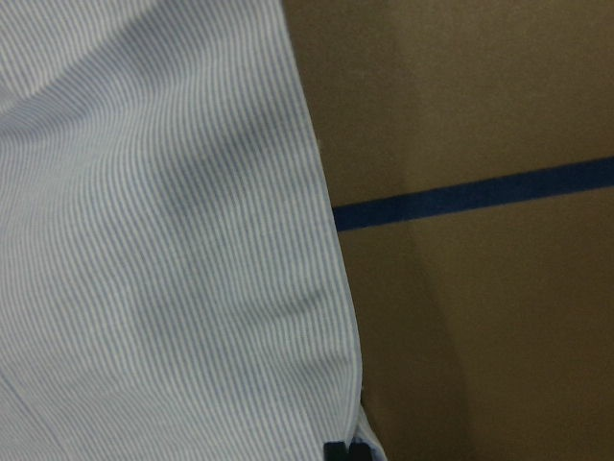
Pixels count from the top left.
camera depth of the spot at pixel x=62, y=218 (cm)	17.8
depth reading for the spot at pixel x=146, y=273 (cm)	17.3
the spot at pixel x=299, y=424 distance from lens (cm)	17.7
